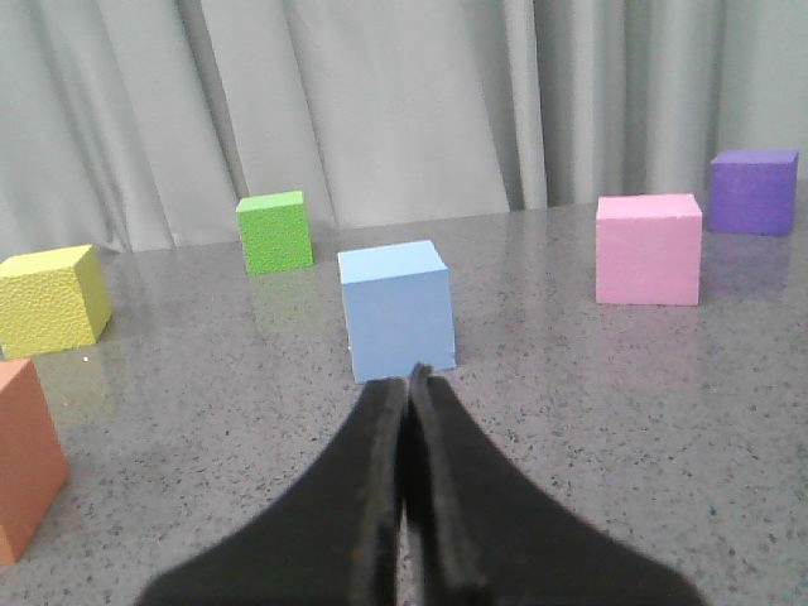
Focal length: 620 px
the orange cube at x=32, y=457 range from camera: 26.9 centimeters
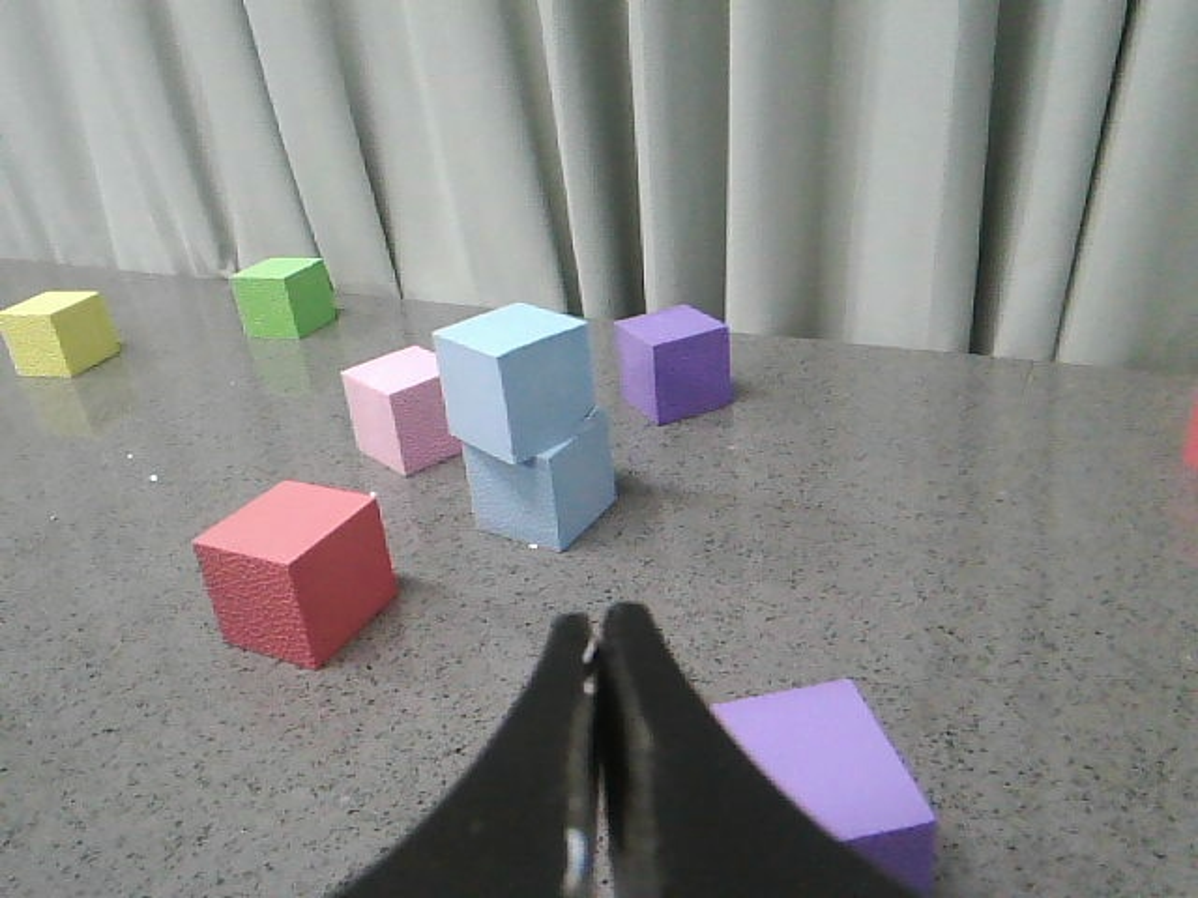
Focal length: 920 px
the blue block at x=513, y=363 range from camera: 45.5 centimeters
